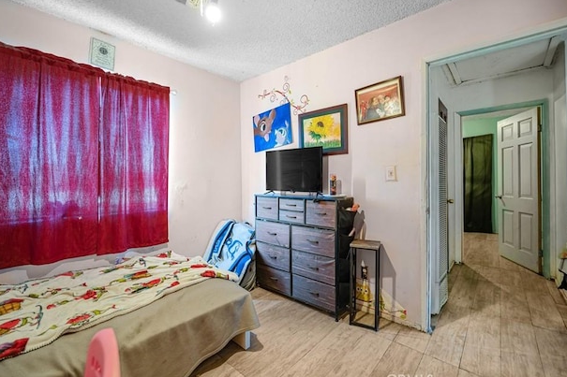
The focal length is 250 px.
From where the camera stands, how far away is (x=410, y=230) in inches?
81.0

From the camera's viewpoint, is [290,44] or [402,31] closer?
[402,31]

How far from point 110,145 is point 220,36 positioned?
142 centimetres

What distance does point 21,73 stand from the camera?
191 cm

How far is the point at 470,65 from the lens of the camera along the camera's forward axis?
280 centimetres

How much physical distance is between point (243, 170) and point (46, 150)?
1976 mm

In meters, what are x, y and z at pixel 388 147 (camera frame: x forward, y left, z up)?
(2.17, -0.92, 0.36)

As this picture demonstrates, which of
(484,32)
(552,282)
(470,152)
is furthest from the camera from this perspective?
(470,152)

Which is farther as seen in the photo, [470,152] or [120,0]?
[470,152]

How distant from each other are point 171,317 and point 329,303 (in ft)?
4.35

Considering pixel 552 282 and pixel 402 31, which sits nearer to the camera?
pixel 402 31

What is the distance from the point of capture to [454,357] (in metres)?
1.67

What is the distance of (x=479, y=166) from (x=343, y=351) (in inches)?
223

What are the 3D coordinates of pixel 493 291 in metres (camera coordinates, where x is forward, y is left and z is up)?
(2.67, -2.28, -1.12)

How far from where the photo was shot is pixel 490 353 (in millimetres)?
1707

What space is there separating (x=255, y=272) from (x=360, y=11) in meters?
2.69

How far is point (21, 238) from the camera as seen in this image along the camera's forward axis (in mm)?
1905

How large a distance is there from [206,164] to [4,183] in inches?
66.1

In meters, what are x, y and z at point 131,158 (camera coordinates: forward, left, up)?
(2.43, 1.45, 0.29)

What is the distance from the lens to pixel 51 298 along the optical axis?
165cm

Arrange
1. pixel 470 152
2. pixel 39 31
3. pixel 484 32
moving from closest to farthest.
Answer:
pixel 484 32, pixel 39 31, pixel 470 152

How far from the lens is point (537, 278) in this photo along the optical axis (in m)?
2.94

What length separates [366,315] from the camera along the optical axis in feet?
7.44
